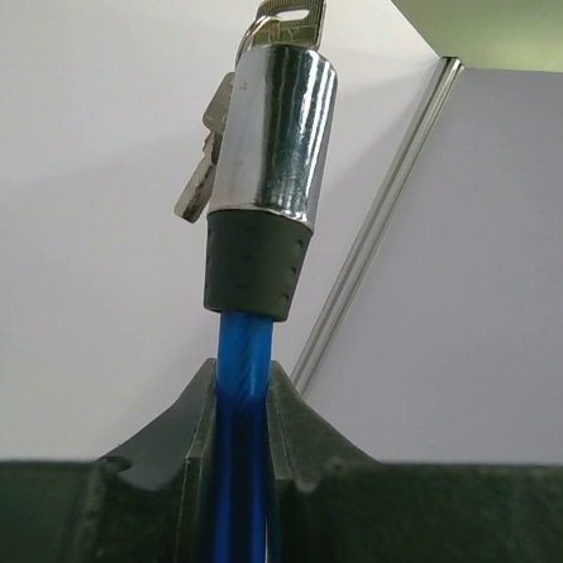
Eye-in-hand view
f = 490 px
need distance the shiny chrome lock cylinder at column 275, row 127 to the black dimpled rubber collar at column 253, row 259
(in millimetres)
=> about 29 millimetres
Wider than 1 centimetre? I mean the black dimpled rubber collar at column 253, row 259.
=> yep
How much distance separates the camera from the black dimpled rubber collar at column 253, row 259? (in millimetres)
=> about 105 millimetres
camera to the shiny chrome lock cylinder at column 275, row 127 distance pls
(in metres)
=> about 0.105 metres
